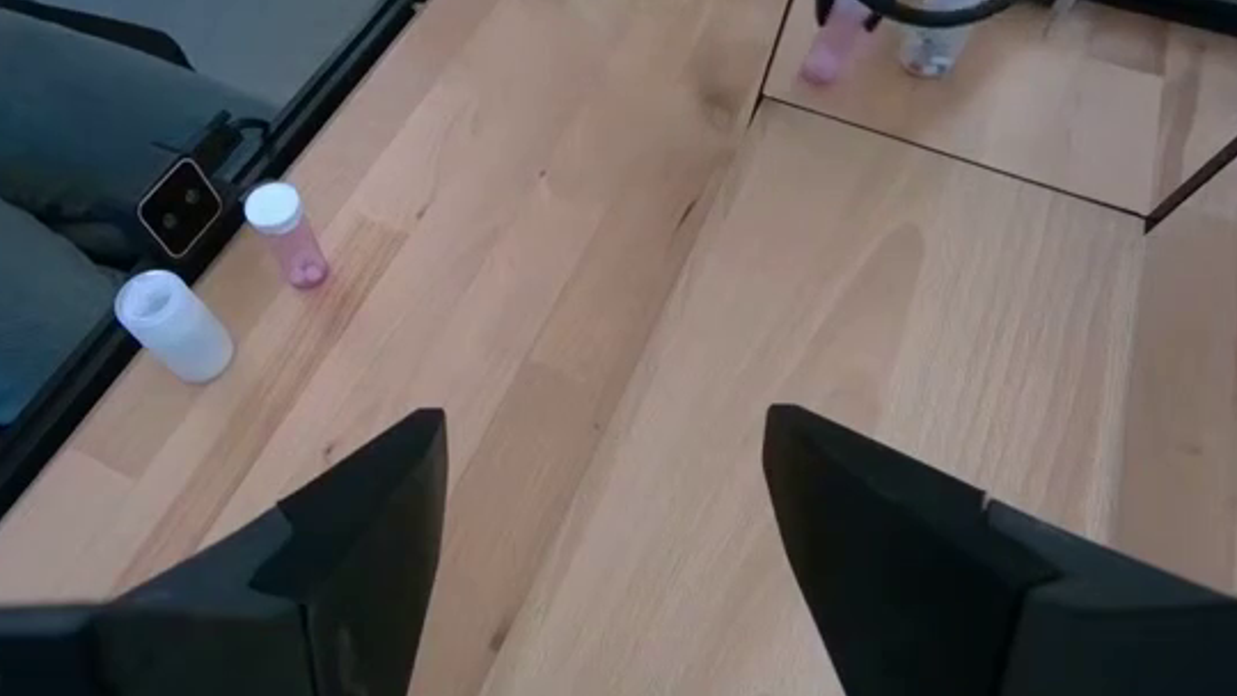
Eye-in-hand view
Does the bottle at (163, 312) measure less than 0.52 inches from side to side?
nope
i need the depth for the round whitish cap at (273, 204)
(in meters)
roughly 0.358 meters
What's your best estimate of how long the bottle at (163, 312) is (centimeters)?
roughly 6.4 centimeters
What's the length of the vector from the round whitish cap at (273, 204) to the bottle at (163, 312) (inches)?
roughly 2.8 inches
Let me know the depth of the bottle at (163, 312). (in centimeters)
roughly 33.3 centimeters
